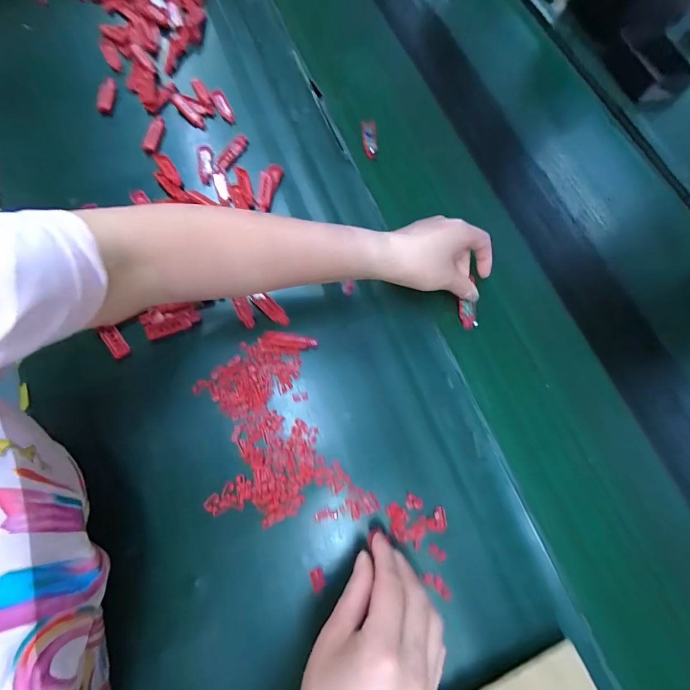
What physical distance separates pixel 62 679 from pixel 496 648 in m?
0.312

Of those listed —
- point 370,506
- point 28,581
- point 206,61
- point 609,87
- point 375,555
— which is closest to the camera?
point 28,581

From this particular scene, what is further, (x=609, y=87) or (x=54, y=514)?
(x=609, y=87)

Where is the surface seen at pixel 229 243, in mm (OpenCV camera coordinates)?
(-89, -78, 266)

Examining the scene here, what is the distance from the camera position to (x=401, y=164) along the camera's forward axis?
0.898 metres

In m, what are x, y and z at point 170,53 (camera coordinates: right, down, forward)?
(-0.247, -0.413, 0.490)

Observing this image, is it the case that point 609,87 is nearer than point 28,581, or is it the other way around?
point 28,581

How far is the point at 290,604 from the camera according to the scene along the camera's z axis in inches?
11.95

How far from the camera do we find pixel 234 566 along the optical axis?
31.1cm

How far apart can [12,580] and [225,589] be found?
18.0 cm

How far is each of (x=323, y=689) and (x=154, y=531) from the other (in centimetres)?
19.0

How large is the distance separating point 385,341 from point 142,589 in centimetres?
32.3

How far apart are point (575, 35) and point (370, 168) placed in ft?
1.458

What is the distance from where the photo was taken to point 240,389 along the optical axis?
343 millimetres

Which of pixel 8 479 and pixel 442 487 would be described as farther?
pixel 442 487

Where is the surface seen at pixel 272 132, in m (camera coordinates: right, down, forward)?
(-0.093, -0.272, 0.443)

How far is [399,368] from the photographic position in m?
0.408

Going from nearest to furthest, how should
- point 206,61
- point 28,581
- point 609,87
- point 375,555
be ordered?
point 28,581
point 375,555
point 206,61
point 609,87

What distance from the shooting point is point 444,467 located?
14.41 inches

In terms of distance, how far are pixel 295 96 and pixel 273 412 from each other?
1.315 ft

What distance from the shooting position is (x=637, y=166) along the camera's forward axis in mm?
804

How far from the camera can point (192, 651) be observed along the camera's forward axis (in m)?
0.283

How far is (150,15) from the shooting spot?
498mm
